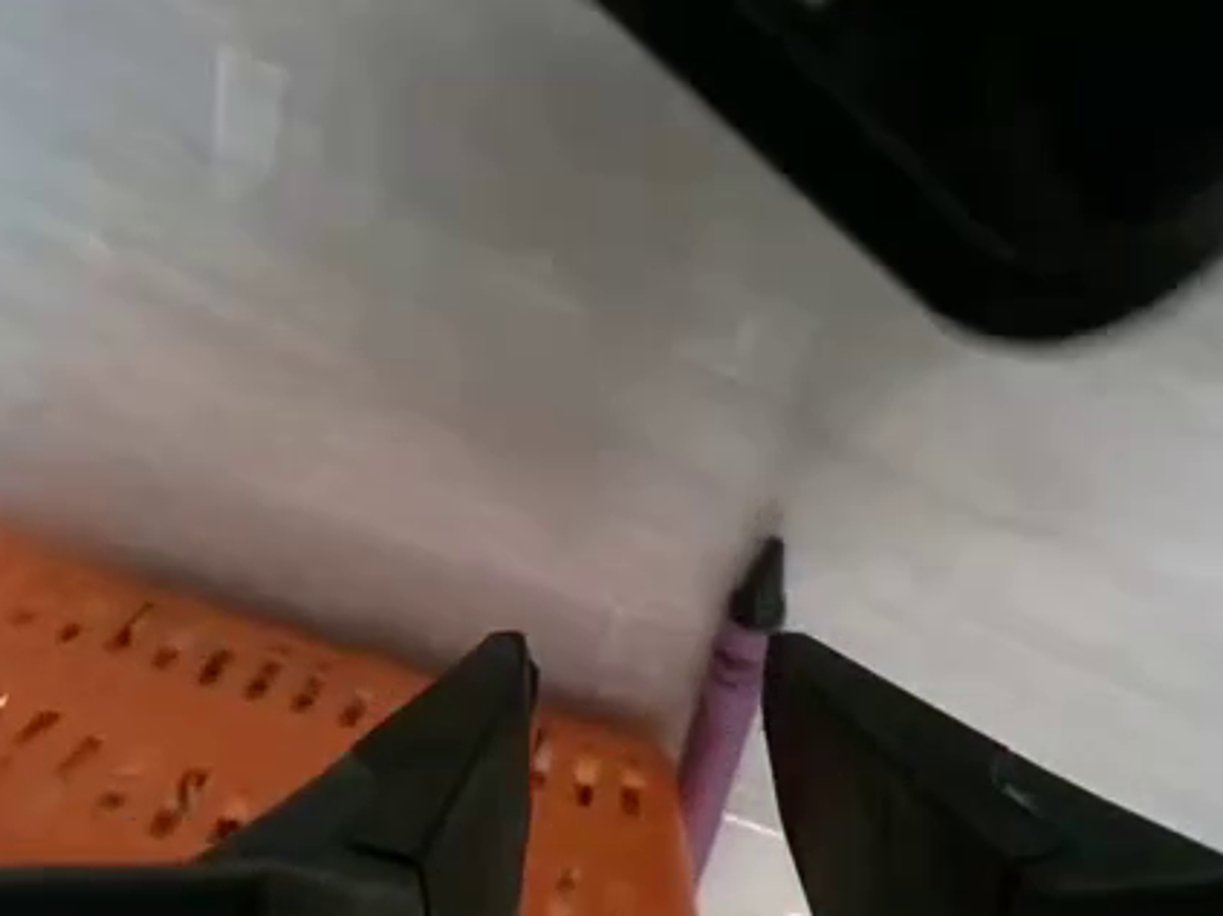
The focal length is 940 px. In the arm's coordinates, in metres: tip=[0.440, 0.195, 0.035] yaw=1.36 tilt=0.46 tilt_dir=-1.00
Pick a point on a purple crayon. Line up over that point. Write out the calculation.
Purple crayon: at (724, 697)
Spot straight below the gripper: (696, 548)
Error right in the image ≈ 0.008 m
Error up in the image ≈ -0.021 m
Image right, in the arm's axes = (cos(yaw), sin(yaw)) = (cos(1.36), sin(1.36)) = (0.209, 0.978)
Image up, in the arm's axes = (-sin(yaw), cos(yaw)) = (-0.978, 0.209)
Move = error right × image right + error up × image up = 0.008 × (0.209, 0.978) + (-0.021) × (-0.978, 0.209) = (0.022, 0.003) m
Target = tip + move = (0.440, 0.195) + (0.022, 0.003) = (0.462, 0.198) m
Length of the move = √(0.022² + 0.003²) = 0.022 m
Lined up already (within 0.02 m)? 0.022 ≥ 0.02, so no
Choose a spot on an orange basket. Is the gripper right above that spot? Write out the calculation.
Orange basket: at (62, 709)
Spot straight below the gripper: (696, 548)
Error right in the image ≈ -0.081 m
Error up in the image ≈ -0.020 m
Image right, in the arm's axes = (cos(yaw), sin(yaw)) = (cos(1.36), sin(1.36)) = (0.209, 0.978)
Image up, in the arm's axes = (-sin(yaw), cos(yaw)) = (-0.978, 0.209)
Move = error right × image right + error up × image up = -0.081 × (0.209, 0.978) + (-0.020) × (-0.978, 0.209) = (0.003, -0.083) m
Target = tip + move = (0.440, 0.195) + (0.003, -0.083) = (0.443, 0.112) m
Length of the move = √(0.003² + (-0.083)²) = 0.083 m
Lined up (within 0.02 m)? 0.083 ≥ 0.02, so no
